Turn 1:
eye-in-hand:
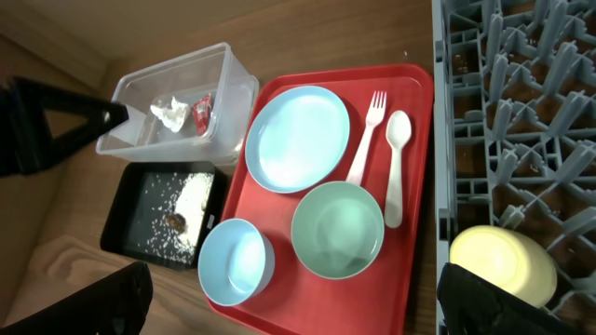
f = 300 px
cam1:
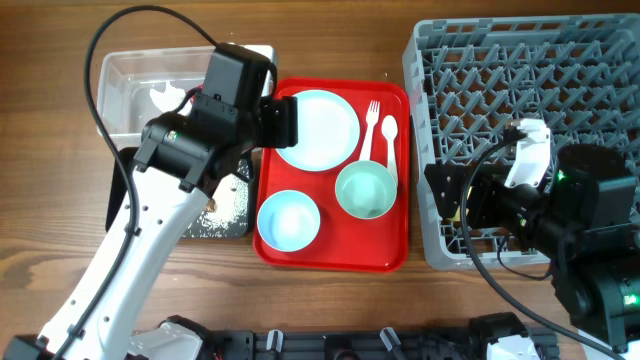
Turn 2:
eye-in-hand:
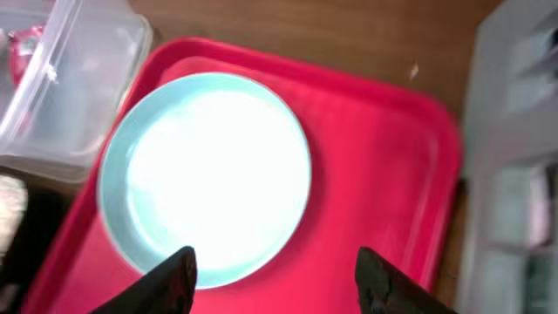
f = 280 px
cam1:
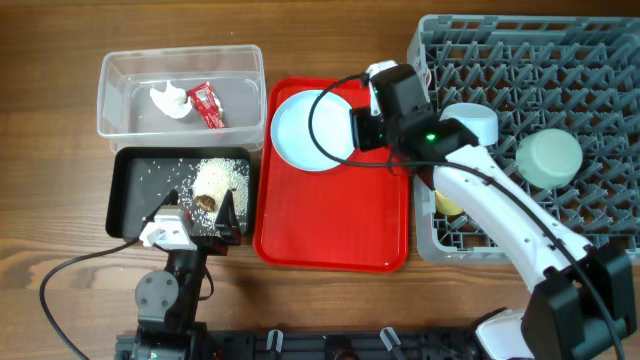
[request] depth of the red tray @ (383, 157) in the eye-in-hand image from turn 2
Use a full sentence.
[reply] The camera sees the red tray @ (383, 157) in the eye-in-hand image from turn 2 at a depth of 24.7 centimeters.
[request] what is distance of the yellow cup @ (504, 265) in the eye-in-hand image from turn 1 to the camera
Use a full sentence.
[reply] The camera sees the yellow cup @ (504, 265) in the eye-in-hand image from turn 1 at a depth of 23.0 centimeters.
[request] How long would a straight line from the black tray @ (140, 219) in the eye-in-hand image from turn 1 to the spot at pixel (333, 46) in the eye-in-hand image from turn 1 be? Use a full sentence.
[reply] Going straight from the black tray @ (140, 219) in the eye-in-hand image from turn 1 to the spot at pixel (333, 46) in the eye-in-hand image from turn 1 covers 51.2 centimeters.
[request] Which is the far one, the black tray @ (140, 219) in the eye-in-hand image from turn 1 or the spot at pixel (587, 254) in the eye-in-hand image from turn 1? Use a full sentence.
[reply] Of the black tray @ (140, 219) in the eye-in-hand image from turn 1 and the spot at pixel (587, 254) in the eye-in-hand image from turn 1, the one farther from the camera is the black tray @ (140, 219) in the eye-in-hand image from turn 1.
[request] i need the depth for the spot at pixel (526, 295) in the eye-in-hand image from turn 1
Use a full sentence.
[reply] Seen from the camera, the spot at pixel (526, 295) in the eye-in-hand image from turn 1 lies at a depth of 23.3 centimeters.
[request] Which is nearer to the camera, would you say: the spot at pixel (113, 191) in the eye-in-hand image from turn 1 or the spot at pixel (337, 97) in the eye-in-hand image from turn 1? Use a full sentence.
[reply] In the comparison between the spot at pixel (113, 191) in the eye-in-hand image from turn 1 and the spot at pixel (337, 97) in the eye-in-hand image from turn 1, the closer to the camera is the spot at pixel (337, 97) in the eye-in-hand image from turn 1.
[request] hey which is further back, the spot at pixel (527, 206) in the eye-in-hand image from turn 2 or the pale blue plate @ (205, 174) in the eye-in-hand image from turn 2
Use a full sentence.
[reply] Between the spot at pixel (527, 206) in the eye-in-hand image from turn 2 and the pale blue plate @ (205, 174) in the eye-in-hand image from turn 2, the object deeper in the scene is the pale blue plate @ (205, 174) in the eye-in-hand image from turn 2.
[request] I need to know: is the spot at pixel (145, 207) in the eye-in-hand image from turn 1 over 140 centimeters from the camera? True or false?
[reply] false
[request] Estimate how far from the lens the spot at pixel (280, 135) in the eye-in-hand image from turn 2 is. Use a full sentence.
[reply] The spot at pixel (280, 135) in the eye-in-hand image from turn 2 has a depth from the camera of 25.8 centimeters.
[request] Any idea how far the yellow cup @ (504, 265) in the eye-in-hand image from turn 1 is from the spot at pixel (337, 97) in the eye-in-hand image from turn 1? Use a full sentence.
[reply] The vector from the yellow cup @ (504, 265) in the eye-in-hand image from turn 1 to the spot at pixel (337, 97) in the eye-in-hand image from turn 1 has a length of 33.6 centimeters.
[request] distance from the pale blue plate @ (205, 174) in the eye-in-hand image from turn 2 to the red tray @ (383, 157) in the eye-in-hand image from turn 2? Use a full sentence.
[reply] From the pale blue plate @ (205, 174) in the eye-in-hand image from turn 2 to the red tray @ (383, 157) in the eye-in-hand image from turn 2 it is 16.0 centimeters.
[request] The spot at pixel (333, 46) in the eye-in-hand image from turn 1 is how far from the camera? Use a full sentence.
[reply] The camera is separated from the spot at pixel (333, 46) in the eye-in-hand image from turn 1 by 54.0 centimeters.
